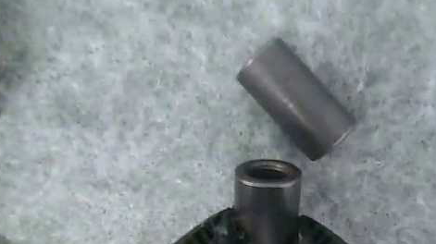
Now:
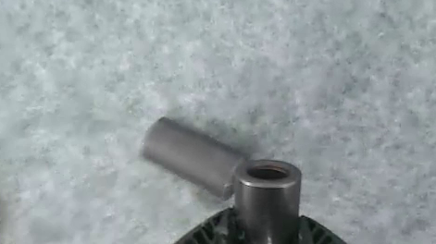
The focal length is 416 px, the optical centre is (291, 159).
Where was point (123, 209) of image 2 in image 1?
[180, 120]
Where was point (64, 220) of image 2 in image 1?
[103, 104]
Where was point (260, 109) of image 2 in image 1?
[378, 73]
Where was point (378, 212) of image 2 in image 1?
out of view
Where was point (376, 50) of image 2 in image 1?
out of view
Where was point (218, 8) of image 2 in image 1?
out of view
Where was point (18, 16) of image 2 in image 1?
out of view
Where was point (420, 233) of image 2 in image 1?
out of view
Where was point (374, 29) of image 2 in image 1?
out of view
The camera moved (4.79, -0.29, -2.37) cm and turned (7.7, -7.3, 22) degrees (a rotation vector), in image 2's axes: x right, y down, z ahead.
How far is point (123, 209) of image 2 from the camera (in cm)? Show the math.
Match in image 1: (180, 120)
Lens distortion: small
Corrected for the turn = (180, 120) rotated by (-7.7, 7.3, -22) degrees = (238, 208)
Shift in x = 238 - 123 = 115 px
Pixels from centre = 238 - 291 = -53 px
Depth = (focal length * move right - pixels from centre * move ahead) / shift = (416 * 4.79 - (-53) * (-2.37)) / 115 = (1992.64 - 125.61) / 115 = 1867.03 / 115 = 16.2 cm
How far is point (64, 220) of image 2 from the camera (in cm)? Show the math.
Match in image 1: (103, 104)
Lens distortion: small
Corrected for the turn = (103, 104) rotated by (-7.7, 7.3, -22) degrees = (166, 221)
Shift in x = 166 - 64 = 102 px
Pixels from centre = 166 - 291 = -125 px
Depth = (focal length * move right - pixels from centre * move ahead) / shift = (416 * 4.79 - (-125) * (-2.37)) / 102 = (1992.64 - 296.25) / 102 = 1696.39 / 102 = 16.6 cm
